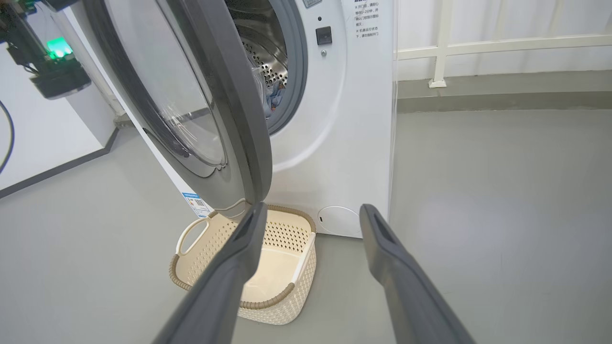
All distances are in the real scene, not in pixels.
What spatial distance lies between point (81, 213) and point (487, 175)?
142.0 cm

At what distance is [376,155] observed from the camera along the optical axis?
1.284 ft

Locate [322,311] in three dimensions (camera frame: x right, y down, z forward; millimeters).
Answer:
(32, 265, 443)

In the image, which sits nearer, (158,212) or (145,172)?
(158,212)

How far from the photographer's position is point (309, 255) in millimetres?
408

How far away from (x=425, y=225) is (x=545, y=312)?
241mm

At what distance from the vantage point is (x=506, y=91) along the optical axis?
35.00 inches

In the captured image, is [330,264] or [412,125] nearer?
[330,264]

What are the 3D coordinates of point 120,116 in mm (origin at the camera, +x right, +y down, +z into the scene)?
(-1203, -359, 1503)

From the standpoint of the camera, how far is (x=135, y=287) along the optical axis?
1.885 ft

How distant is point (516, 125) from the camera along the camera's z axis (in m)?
0.802

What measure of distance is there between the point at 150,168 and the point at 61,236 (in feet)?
1.349

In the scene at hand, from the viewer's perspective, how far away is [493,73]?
3.214 ft

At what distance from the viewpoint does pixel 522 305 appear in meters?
0.378

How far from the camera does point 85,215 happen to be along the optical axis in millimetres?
883

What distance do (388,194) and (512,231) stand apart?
0.306 meters
